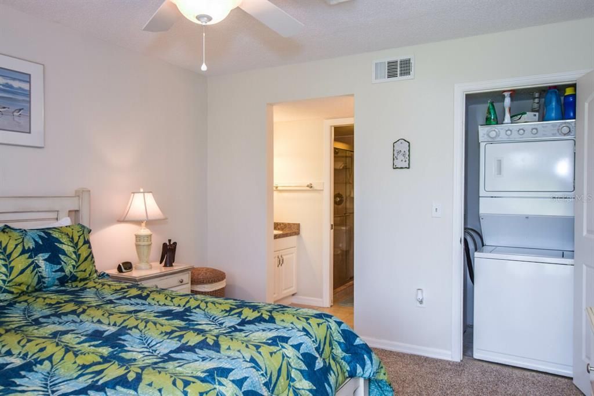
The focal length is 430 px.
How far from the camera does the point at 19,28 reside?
9.12 feet

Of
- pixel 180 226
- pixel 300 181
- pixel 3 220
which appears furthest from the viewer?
pixel 300 181

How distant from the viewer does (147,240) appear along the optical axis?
10.9 ft

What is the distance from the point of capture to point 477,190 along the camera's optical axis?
433 cm

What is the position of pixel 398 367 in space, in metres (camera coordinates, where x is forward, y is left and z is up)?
(3.15, -0.74, -1.23)

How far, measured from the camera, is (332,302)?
5043 millimetres

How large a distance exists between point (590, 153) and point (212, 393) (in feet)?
8.89

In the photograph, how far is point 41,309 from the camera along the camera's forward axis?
1986 millimetres

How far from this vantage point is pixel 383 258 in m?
3.56

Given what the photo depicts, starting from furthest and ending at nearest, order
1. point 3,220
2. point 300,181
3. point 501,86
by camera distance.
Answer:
point 300,181, point 501,86, point 3,220

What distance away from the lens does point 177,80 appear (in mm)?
4000

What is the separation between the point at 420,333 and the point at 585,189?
61.1 inches

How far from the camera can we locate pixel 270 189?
4.12m

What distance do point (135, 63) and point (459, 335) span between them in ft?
11.0

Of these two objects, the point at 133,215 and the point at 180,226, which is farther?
the point at 180,226

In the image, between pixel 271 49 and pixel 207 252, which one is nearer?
pixel 271 49

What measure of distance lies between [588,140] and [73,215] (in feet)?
11.4

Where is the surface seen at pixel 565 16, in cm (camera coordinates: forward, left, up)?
(284, -176, 119)

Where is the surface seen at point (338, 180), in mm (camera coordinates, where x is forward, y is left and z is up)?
(5684, -544, 224)

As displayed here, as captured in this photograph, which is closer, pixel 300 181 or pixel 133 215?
pixel 133 215

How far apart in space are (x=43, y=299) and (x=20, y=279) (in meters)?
0.21

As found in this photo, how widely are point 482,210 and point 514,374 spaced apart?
1.21m

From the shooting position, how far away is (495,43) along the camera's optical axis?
10.3 feet
